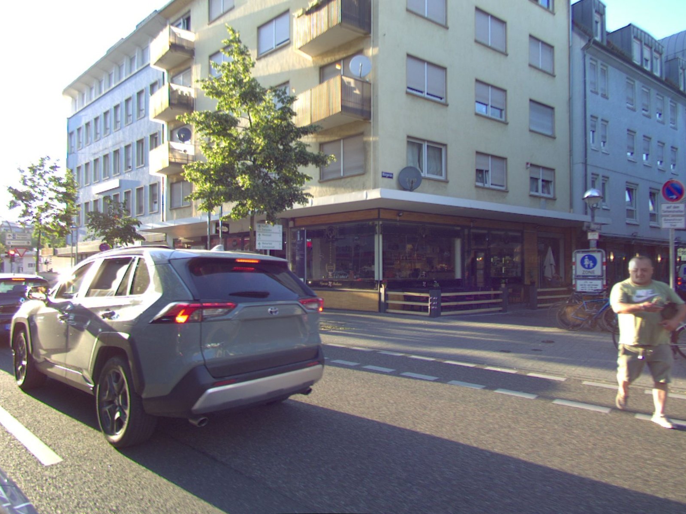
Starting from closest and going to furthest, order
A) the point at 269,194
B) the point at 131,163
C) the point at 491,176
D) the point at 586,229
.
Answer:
the point at 269,194, the point at 491,176, the point at 586,229, the point at 131,163

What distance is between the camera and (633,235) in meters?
25.5

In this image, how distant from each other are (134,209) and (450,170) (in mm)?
20405

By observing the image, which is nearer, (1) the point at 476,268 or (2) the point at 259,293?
(2) the point at 259,293

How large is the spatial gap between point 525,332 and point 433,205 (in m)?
5.46

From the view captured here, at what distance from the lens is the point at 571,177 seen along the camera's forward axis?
22.6 m

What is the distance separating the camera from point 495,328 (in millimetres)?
11609

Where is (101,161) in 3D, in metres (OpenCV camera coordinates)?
(-17.81, -6.84, 30.89)

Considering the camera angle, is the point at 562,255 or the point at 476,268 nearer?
the point at 476,268

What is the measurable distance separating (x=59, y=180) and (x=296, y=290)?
2926 cm

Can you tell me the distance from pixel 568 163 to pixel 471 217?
27.6ft

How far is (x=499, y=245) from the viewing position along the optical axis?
2030 cm

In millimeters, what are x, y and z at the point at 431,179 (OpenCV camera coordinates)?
(3436, -2932, 16726)

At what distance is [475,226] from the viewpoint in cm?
1814

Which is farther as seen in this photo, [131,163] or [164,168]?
[131,163]

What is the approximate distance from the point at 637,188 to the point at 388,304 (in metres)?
20.4

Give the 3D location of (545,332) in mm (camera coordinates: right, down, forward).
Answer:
(5031, 1834, 10871)

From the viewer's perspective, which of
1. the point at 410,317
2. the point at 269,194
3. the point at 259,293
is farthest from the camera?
the point at 410,317

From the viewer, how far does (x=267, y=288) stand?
11.6 feet

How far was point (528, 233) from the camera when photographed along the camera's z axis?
20341 millimetres

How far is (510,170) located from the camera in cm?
1971

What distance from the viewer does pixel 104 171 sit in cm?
3081

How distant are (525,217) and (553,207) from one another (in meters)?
4.08
